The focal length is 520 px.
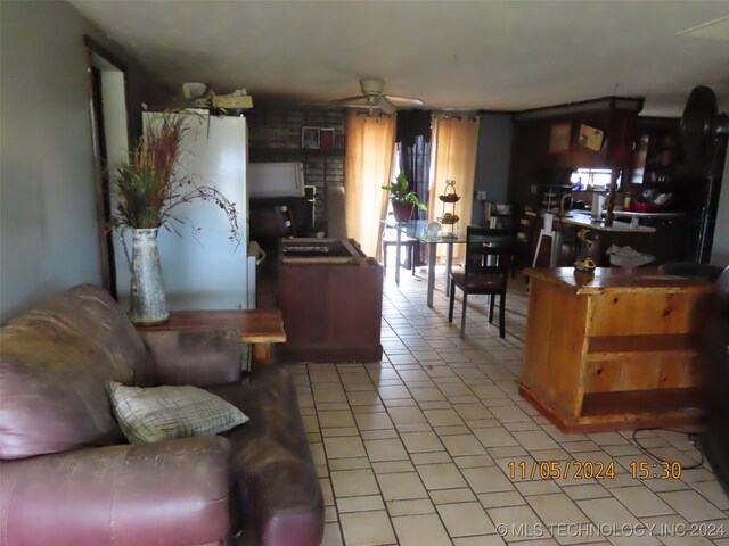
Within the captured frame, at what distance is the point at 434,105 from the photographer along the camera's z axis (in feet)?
19.6

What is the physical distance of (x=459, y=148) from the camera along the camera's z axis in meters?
6.62

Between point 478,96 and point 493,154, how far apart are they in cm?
179

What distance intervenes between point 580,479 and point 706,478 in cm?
59

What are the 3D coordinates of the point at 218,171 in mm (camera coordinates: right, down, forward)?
(-869, -605, 3102)

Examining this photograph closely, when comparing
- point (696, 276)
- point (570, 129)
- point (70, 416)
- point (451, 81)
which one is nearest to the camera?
point (70, 416)

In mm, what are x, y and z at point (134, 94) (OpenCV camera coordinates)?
(-1648, -1280, 3754)

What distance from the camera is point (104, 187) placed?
291 cm

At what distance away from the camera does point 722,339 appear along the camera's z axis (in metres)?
2.29

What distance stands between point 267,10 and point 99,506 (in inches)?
84.0

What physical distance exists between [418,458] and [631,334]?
1.39m

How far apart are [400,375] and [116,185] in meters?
2.03

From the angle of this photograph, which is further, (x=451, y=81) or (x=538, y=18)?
(x=451, y=81)

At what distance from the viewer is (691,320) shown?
289cm

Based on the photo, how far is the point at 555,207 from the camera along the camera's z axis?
252 inches

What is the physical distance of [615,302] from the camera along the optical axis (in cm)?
282

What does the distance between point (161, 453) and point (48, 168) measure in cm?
147

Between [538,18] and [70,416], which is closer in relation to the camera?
[70,416]

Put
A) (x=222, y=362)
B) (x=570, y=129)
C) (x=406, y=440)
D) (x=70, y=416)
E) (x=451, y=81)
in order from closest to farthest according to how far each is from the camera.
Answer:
1. (x=70, y=416)
2. (x=222, y=362)
3. (x=406, y=440)
4. (x=451, y=81)
5. (x=570, y=129)

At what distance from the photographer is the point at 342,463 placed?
2.39 meters

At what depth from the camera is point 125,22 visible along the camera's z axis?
2.68 meters

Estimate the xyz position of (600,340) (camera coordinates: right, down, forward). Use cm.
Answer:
(125, 36, 277)

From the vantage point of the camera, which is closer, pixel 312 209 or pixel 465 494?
pixel 465 494
